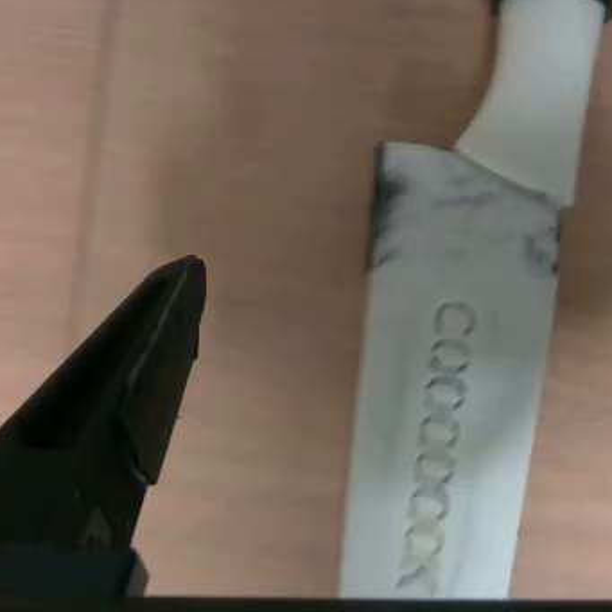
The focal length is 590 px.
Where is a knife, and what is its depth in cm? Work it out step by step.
Position in the image: (472, 200)
Edge pixels: (370, 261), (555, 295)
Apparent size = sqrt((555 - 370)^2 + (295 - 261)^2) = 188 px
Physical size ≈ 4.6 cm
Distance from the camera = focal length * physical size / apparent size = 590 * 4.6 / 188 = 14.4 cm
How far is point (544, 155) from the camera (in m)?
0.14
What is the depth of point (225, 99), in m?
0.14
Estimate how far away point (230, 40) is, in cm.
14.5
